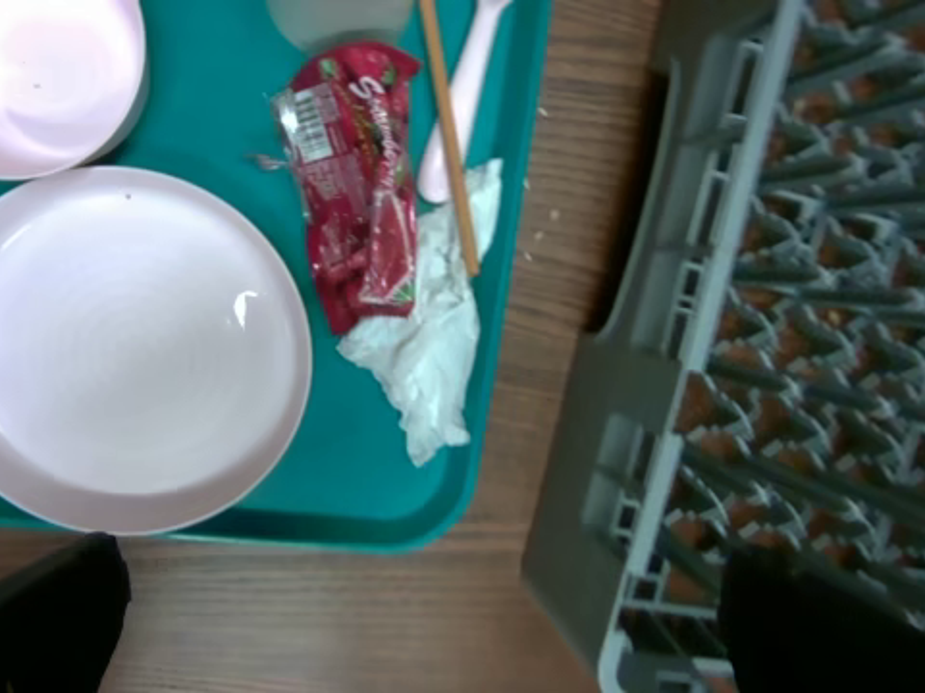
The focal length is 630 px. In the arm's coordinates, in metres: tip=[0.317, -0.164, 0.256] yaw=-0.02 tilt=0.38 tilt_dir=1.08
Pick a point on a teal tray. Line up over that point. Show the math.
Teal tray: at (343, 497)
Spot straight below the gripper: (344, 356)
Gap right in the picture ≈ 0.001 m
Gap up in the picture ≈ -0.084 m
Picture right, in the arm's axes = (cos(yaw), sin(yaw)) = (cos(-0.02), sin(-0.02)) = (1.000, -0.020)
Picture up, in the arm's axes = (-sin(yaw), cos(yaw)) = (0.020, 1.000)
Move = gap right × picture right + gap up × picture up = 0.001 × (1.000, -0.020) + (-0.084) × (0.020, 1.000) = (-0.001, -0.084) m
Target = tip + move = (0.317, -0.164) + (-0.001, -0.084) = (0.316, -0.248) m
Length of the move = √((-0.001)² + (-0.084)²) = 0.084 m
Lined up before moving (within 0.02 m)? 0.084 ≥ 0.02, so no
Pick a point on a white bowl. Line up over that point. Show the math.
White bowl: at (118, 347)
Spot straight below the gripper: (344, 356)
Gap right in the picture ≈ -0.116 m
Gap up in the picture ≈ 0.005 m
Picture right, in the arm's axes = (cos(yaw), sin(yaw)) = (cos(-0.02), sin(-0.02)) = (1.000, -0.020)
Picture up, in the arm's axes = (-sin(yaw), cos(yaw)) = (0.020, 1.000)
Move = gap right × picture right + gap up × picture up = -0.116 × (1.000, -0.020) + 0.005 × (0.020, 1.000) = (-0.116, 0.007) m
Target = tip + move = (0.317, -0.164) + (-0.116, 0.007) = (0.201, -0.157) m
Length of the move = √((-0.116)² + 0.007²) = 0.116 m
Lined up before moving (within 0.02 m)? 0.116 ≥ 0.02, so no
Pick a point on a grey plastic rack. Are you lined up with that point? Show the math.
Grey plastic rack: at (802, 407)
Spot straight below the gripper: (344, 356)
Gap right in the picture ≈ 0.272 m
Gap up in the picture ≈ -0.033 m
Picture right, in the arm's axes = (cos(yaw), sin(yaw)) = (cos(-0.02), sin(-0.02)) = (1.000, -0.020)
Picture up, in the arm's axes = (-sin(yaw), cos(yaw)) = (0.020, 1.000)
Move = gap right × picture right + gap up × picture up = 0.272 × (1.000, -0.020) + (-0.033) × (0.020, 1.000) = (0.271, -0.038) m
Target = tip + move = (0.317, -0.164) + (0.271, -0.038) = (0.588, -0.202) m
Length of the move = √(0.271² + (-0.038)²) = 0.274 m
Lined up (within 0.02 m)? 0.274 ≥ 0.02, so no
